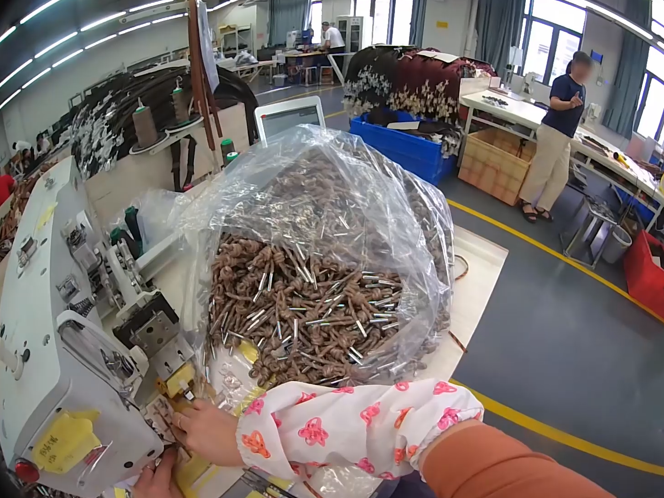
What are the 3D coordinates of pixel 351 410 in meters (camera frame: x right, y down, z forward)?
(0.015, 0.162, 0.249)

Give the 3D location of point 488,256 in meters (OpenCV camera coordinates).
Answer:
(0.307, 0.014, 0.491)

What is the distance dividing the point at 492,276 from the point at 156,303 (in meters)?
0.568

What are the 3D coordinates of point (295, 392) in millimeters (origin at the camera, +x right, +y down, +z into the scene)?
(-43, 153, 272)

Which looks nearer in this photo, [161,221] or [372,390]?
[372,390]

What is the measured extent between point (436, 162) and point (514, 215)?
3.143ft

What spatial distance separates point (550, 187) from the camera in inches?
74.13

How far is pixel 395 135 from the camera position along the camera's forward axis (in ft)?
7.033

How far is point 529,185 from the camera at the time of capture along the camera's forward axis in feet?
6.619

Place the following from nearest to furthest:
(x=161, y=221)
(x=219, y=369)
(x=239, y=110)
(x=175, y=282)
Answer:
(x=219, y=369) → (x=175, y=282) → (x=161, y=221) → (x=239, y=110)

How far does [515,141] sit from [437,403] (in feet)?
11.361

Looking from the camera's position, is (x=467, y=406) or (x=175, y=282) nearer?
(x=467, y=406)

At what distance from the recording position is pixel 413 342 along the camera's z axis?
0.342m

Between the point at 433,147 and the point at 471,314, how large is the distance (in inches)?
76.41

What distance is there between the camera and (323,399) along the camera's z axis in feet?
0.901

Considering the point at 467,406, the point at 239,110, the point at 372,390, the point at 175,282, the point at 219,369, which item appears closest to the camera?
the point at 467,406

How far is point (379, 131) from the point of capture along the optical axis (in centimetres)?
227.7

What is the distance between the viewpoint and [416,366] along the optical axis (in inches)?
13.04

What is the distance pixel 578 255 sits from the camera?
173.1 cm

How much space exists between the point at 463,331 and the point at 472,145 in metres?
2.398

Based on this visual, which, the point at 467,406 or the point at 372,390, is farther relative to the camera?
the point at 372,390

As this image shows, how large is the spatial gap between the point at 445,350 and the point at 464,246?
9.33 inches

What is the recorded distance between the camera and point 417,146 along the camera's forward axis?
2141 millimetres
